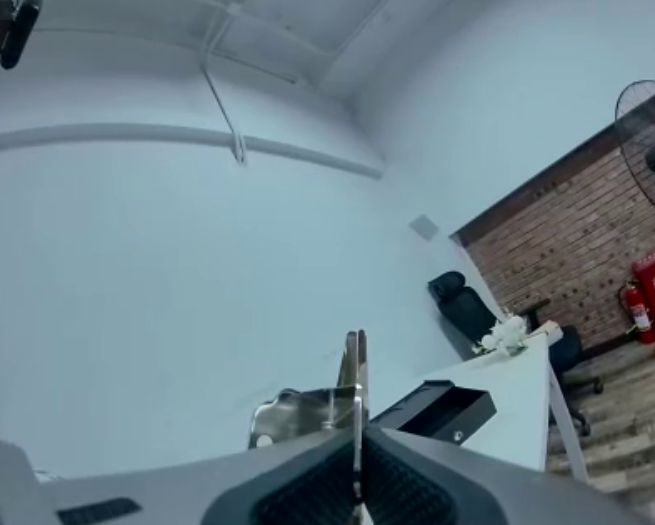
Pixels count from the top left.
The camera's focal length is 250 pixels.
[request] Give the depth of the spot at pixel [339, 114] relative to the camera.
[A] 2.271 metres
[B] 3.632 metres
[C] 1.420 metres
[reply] [A]
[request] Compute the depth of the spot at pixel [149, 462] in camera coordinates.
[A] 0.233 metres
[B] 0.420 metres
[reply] [B]
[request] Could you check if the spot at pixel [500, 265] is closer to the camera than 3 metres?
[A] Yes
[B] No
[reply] [A]
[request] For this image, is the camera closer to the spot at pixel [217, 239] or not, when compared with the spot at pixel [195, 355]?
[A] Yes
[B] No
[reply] [B]
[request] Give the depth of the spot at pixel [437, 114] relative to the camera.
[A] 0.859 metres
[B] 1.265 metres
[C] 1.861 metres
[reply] [C]
